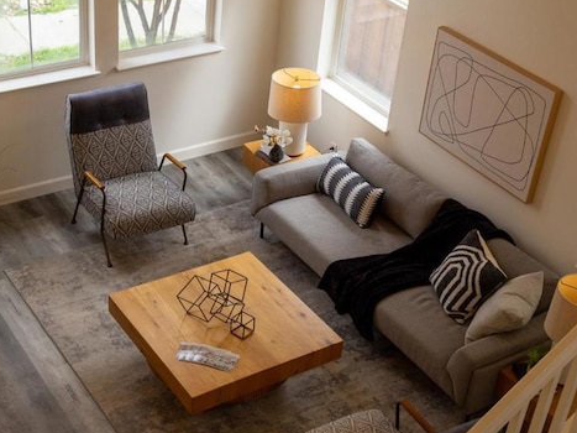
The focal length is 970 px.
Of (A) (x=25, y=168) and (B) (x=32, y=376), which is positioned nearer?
(B) (x=32, y=376)

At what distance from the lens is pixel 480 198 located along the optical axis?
262 inches

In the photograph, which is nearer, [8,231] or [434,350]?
[434,350]

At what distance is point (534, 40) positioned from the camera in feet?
19.5

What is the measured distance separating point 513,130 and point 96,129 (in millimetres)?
2954

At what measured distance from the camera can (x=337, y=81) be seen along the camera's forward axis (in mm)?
7912

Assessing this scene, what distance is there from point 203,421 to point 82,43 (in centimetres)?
315

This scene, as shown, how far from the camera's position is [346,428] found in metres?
5.03

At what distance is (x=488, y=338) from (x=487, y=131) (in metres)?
1.47

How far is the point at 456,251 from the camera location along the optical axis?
6.22 meters

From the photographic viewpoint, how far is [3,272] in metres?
6.68

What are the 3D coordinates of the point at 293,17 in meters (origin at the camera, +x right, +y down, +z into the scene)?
(0.04, -1.63, 8.00)

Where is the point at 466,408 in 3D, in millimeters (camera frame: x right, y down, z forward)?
(1042, 1125, 5660)

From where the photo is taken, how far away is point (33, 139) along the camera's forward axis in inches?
286

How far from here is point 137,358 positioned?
19.9 ft

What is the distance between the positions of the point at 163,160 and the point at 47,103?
95 centimetres

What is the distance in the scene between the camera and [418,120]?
7027 millimetres

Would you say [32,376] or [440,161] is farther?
[440,161]

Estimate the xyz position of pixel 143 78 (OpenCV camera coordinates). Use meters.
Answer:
(-1.13, -1.08, 7.60)

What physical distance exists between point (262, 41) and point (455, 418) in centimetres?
376

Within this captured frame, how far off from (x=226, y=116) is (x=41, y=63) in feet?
5.71
